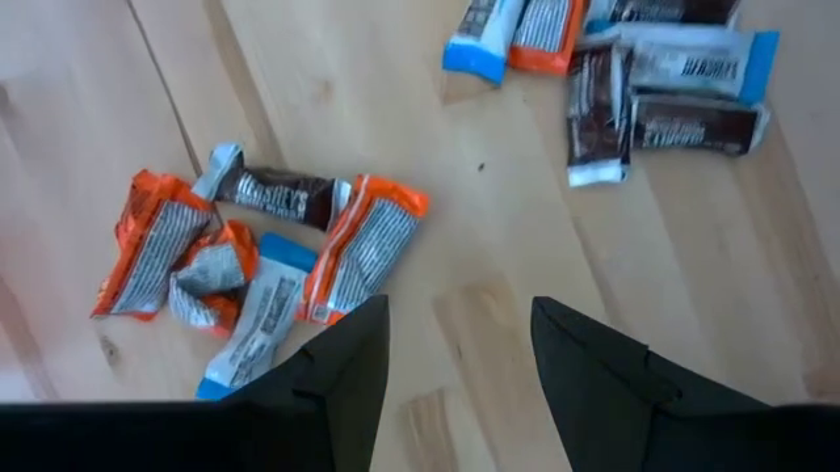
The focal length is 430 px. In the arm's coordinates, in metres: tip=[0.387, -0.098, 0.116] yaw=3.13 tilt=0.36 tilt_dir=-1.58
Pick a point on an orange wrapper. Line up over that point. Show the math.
Orange wrapper: at (383, 214)
Going straight down, the gripper lands at: (443, 278)
Error right in the picture ≈ -0.030 m
Error up in the picture ≈ 0.034 m
Picture right, in the arm's axes = (cos(yaw), sin(yaw)) = (cos(3.13), sin(3.13)) = (-1.000, 0.012)
Picture up, in the arm's axes = (-sin(yaw), cos(yaw)) = (-0.012, -1.000)
Move = error right · picture right + error up · picture up = -0.030 · (-1.000, 0.012) + 0.034 · (-0.012, -1.000) = (0.030, -0.034) m
Target = tip + move = (0.387, -0.098) + (0.030, -0.034) = (0.417, -0.132) m
Distance to move = √(0.030² + (-0.034)²) = 0.045 m
Lined up before the move (within 0.02 m)? 0.045 ≥ 0.02, so no
